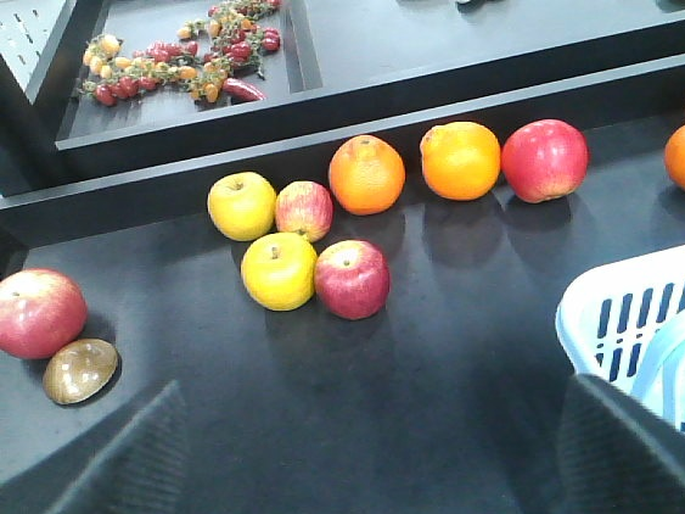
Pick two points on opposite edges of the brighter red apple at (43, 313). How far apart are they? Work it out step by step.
Real size ~ 9.0 cm
Edge pixels: (43, 268), (43, 357)
Size in the image = 357 - 268 = 89 px
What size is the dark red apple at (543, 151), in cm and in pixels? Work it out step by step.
Real size ~ 8.7 cm
Edge pixels: (536, 121), (554, 198)
Size in the image = sqrt((554 - 536)**2 + (198 - 121)**2) = 79 px
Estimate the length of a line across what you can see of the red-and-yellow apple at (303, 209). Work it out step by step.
Real size ~ 6.6 cm
Edge pixels: (276, 200), (331, 218)
Size in the image = sqrt((331 - 276)**2 + (218 - 200)**2) = 58 px
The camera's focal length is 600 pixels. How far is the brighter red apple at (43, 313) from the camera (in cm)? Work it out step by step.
Distance = focal length * real size / size in the image = 600 * 9.0 / 89 = 60.7 cm
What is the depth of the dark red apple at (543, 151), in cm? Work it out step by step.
Distance = focal length * real size / size in the image = 600 * 8.7 / 79 = 66.1 cm
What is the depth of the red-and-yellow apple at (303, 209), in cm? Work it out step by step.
Distance = focal length * real size / size in the image = 600 * 6.6 / 58 = 68.3 cm
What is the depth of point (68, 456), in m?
0.092
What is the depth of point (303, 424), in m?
0.548
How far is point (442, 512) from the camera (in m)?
0.479
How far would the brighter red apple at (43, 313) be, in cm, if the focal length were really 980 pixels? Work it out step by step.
Distance = focal length * real size / size in the image = 980 * 9.0 / 89 = 99.1 cm
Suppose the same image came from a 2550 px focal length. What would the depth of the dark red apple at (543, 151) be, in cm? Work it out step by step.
Distance = focal length * real size / size in the image = 2550 * 8.7 / 79 = 280.8 cm
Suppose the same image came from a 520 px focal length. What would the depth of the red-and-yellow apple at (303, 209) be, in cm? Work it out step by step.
Distance = focal length * real size / size in the image = 520 * 6.6 / 58 = 59.2 cm
